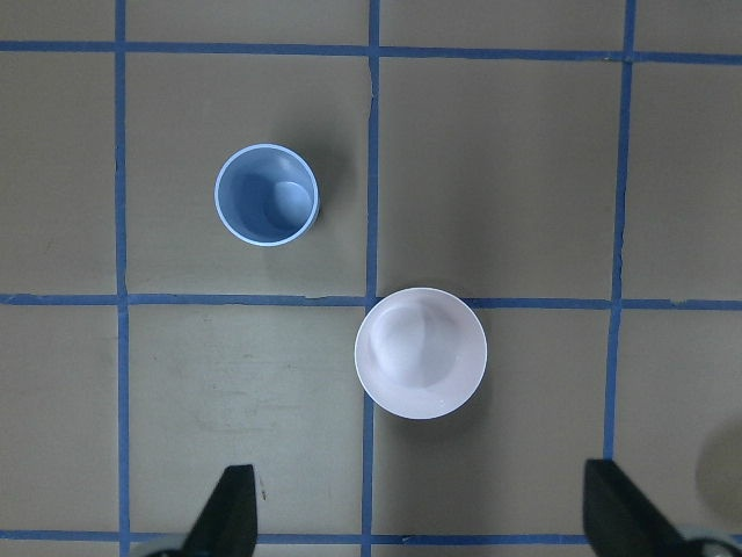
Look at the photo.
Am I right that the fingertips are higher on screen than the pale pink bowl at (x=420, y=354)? No.
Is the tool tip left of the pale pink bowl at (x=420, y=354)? yes
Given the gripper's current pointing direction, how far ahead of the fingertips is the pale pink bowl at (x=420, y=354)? That'd be 36.3cm.
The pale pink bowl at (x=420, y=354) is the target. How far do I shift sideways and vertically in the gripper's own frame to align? Move 3.0cm to the right and 5.6cm down.
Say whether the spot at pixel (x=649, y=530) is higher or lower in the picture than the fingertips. The spot at pixel (x=649, y=530) is lower in the picture.
